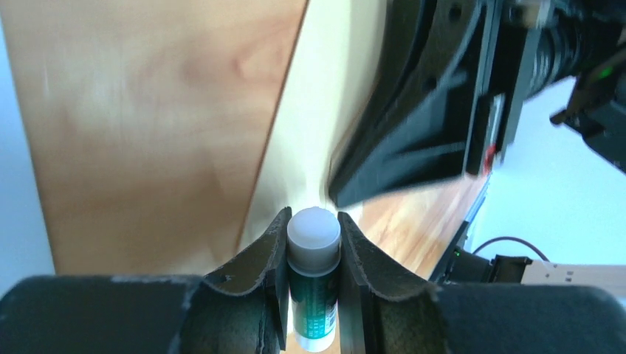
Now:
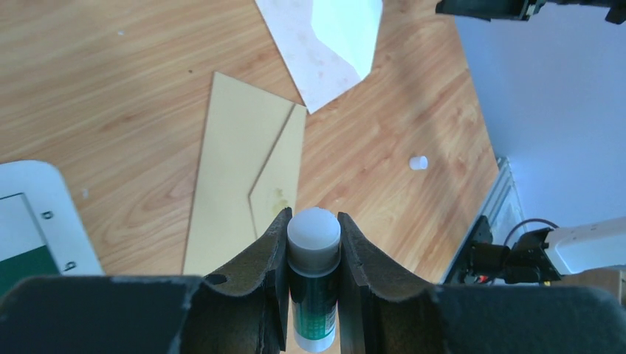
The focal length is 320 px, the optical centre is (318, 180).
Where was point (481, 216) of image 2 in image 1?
[465, 220]
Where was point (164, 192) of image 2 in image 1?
[232, 52]
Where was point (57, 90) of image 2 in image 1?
out of view
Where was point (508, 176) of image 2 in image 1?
[487, 188]
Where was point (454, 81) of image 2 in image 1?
hidden
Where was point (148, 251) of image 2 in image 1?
[165, 176]
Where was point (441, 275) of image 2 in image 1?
[427, 276]
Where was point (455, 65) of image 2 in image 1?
hidden
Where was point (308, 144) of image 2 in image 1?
hidden
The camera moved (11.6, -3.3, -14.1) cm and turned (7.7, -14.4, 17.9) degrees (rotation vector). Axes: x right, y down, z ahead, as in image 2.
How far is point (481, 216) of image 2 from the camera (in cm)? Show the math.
In image 1: (465, 220)
Lens distortion: small
With the camera's turn undone = (465, 220) rotated by (-7.7, 14.4, -17.9) degrees = (595, 204)
Disparity in x = 595 - 481 = 114 px
Pixels from centre = 595 - 318 = 277 px
Depth = (focal length * move right - pixels from centre * move ahead) / disparity = (320 * 11.6 - 277 * (-14.1)) / 114 = (3712 - (-3905.7)) / 114 = 7617.7 / 114 = 66.8 cm
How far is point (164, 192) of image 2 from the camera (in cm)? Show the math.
In image 1: (232, 52)
Lens distortion: small
With the camera's turn undone = (232, 52) rotated by (-7.7, 14.4, -17.9) degrees = (289, 121)
Disparity in x = 289 - 164 = 125 px
Pixels from centre = 289 - 318 = -29 px
Depth = (focal length * move right - pixels from centre * move ahead) / disparity = (320 * 11.6 - (-29) * (-14.1)) / 125 = (3712 - 408.9) / 125 = 3303.1 / 125 = 26.4 cm
